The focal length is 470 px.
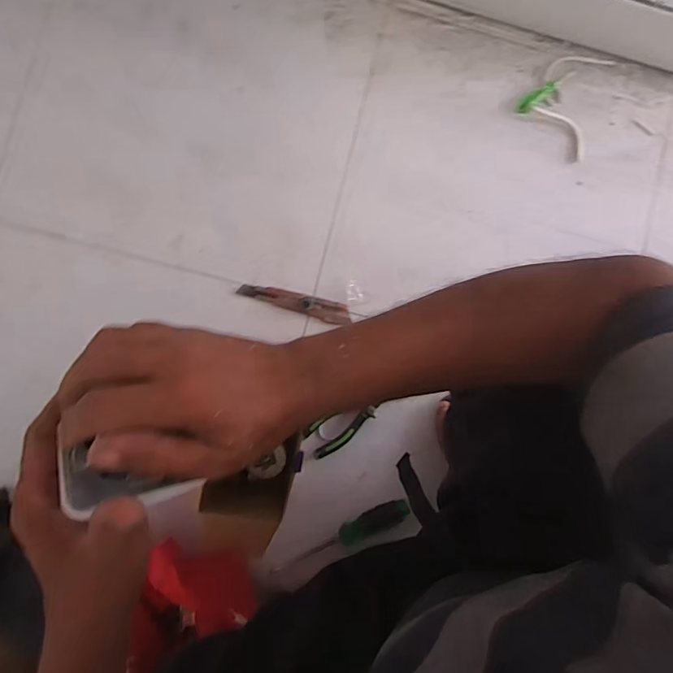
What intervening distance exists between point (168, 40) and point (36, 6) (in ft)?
0.65

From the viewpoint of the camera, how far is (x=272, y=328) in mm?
689

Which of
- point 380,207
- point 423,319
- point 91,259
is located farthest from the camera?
point 380,207

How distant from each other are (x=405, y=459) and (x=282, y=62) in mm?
626

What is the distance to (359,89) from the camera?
731 mm

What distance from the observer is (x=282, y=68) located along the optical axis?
73.3 cm

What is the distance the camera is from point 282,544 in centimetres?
68.8

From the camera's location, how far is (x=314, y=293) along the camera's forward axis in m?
0.71

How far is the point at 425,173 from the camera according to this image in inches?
29.55

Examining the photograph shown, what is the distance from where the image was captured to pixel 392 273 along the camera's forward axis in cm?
73.9

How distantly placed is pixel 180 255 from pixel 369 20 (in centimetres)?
47.2

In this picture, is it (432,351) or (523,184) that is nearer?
(432,351)

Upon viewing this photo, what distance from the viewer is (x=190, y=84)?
729 millimetres

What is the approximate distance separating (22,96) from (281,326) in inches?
20.50

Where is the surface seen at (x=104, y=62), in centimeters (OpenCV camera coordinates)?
(-35.4, -41.8, 71.4)

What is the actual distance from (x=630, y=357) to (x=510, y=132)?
628mm

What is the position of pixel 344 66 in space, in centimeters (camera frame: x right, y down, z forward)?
(1.2, -42.1, 73.1)

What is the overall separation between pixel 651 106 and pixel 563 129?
15.9 centimetres

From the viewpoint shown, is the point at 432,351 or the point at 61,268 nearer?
the point at 432,351

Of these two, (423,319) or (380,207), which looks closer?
(423,319)

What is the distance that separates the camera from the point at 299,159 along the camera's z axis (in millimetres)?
733

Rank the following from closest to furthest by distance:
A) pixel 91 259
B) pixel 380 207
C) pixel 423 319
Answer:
1. pixel 423 319
2. pixel 91 259
3. pixel 380 207

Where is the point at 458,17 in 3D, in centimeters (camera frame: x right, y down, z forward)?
(19.5, -51.0, 74.9)
